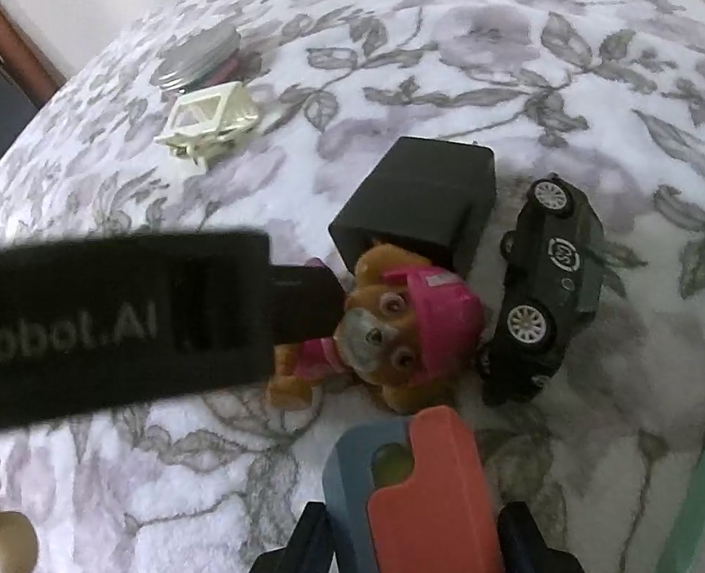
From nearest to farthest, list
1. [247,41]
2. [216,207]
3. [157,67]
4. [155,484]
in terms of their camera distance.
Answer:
[155,484] → [216,207] → [247,41] → [157,67]

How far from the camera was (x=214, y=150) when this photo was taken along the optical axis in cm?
23.9

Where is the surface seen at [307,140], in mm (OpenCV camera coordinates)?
(-24, -75, 220)

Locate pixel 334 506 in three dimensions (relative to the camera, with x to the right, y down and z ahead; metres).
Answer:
(-0.006, 0.055, 0.104)

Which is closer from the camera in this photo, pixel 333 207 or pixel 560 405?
pixel 560 405

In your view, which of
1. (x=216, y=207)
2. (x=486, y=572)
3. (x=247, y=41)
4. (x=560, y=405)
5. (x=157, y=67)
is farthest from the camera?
(x=157, y=67)

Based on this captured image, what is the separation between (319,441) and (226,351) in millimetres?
93

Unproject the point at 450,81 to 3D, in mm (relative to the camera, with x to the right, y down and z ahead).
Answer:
(46, -110, 213)

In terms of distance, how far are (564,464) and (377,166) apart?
0.115m

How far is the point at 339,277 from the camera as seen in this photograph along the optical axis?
0.547 feet

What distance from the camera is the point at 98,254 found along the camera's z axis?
0.047 metres

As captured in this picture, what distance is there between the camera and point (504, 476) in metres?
0.112

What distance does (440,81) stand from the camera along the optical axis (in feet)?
0.705

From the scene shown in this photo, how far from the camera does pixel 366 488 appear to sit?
3.92 inches

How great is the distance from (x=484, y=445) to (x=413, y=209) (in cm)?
7.4

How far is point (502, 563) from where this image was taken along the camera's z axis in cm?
8.7

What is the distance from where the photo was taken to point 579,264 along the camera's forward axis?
0.369 ft

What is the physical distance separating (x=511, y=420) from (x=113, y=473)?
0.523 feet

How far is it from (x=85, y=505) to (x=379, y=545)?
147 millimetres

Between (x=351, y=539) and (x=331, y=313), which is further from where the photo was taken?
(x=331, y=313)

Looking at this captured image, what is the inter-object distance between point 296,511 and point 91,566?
0.354 ft

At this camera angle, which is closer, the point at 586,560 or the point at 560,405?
the point at 586,560

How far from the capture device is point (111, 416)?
175 mm
